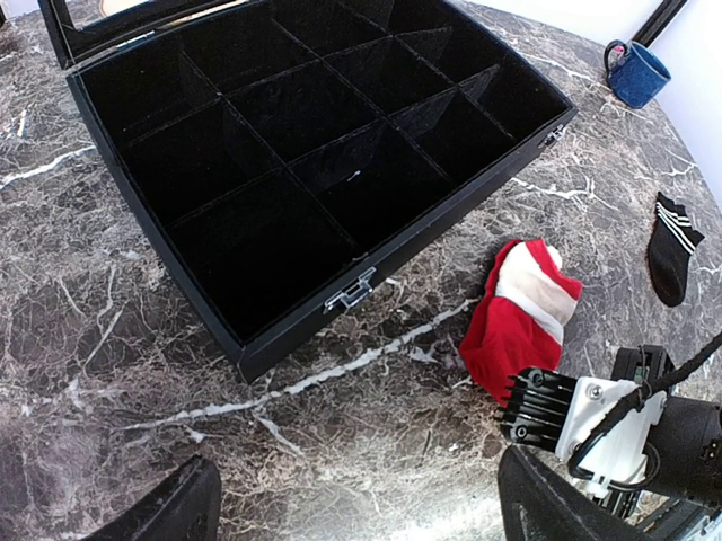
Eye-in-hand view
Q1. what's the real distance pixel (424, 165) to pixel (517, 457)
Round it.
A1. They're about 0.21 metres apart.

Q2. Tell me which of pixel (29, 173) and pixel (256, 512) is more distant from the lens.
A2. Pixel (29, 173).

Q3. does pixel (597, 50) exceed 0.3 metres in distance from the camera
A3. yes

